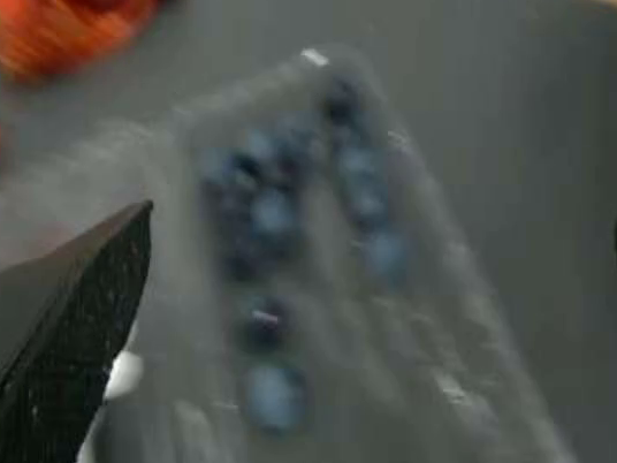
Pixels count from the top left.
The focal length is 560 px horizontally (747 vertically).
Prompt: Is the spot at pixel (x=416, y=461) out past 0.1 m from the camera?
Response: Yes

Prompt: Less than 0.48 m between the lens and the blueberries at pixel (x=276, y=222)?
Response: Yes

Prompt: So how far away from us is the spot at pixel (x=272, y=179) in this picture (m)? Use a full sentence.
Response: The estimated depth of the spot at pixel (x=272, y=179) from the camera is 0.304 m.

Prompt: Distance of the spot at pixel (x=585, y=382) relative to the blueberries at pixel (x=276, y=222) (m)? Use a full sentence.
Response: The distance separating the blueberries at pixel (x=276, y=222) and the spot at pixel (x=585, y=382) is roughly 0.152 m.

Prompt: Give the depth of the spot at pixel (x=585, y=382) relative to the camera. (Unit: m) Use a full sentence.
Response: In this image, the depth of the spot at pixel (x=585, y=382) is roughly 0.232 m.

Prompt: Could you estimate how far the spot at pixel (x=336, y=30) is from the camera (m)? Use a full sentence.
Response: Looking through the camera, the spot at pixel (x=336, y=30) is about 0.374 m away.

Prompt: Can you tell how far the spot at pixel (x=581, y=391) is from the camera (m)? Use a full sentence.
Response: The camera is separated from the spot at pixel (x=581, y=391) by 0.231 m.

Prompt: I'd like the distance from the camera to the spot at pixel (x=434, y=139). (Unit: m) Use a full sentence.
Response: The spot at pixel (x=434, y=139) sits 0.314 m from the camera.

